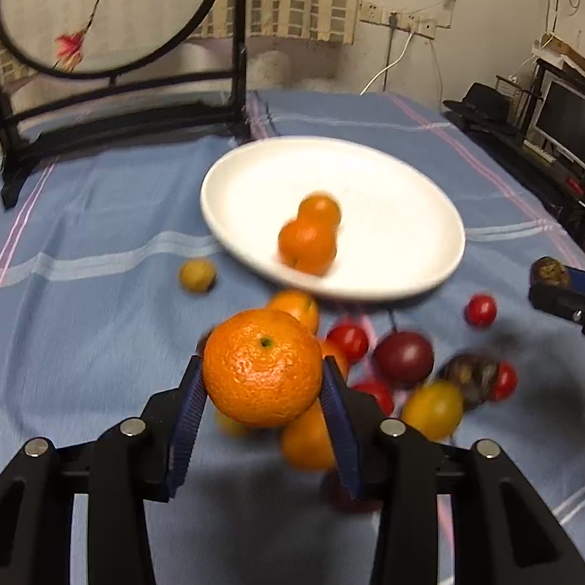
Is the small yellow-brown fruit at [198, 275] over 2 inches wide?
No.
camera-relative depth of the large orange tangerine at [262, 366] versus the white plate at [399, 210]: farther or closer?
Closer.
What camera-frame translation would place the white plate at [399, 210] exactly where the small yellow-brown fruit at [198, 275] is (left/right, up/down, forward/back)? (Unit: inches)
Left by 7.8 inches; down by 2.9 inches; back by 3.5 inches.
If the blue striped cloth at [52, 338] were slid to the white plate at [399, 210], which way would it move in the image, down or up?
Up.
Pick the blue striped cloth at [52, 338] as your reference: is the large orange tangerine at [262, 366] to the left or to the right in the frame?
Right.
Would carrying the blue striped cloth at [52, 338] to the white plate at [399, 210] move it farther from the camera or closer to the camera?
Farther.
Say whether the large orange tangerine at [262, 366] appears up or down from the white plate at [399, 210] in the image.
Down.
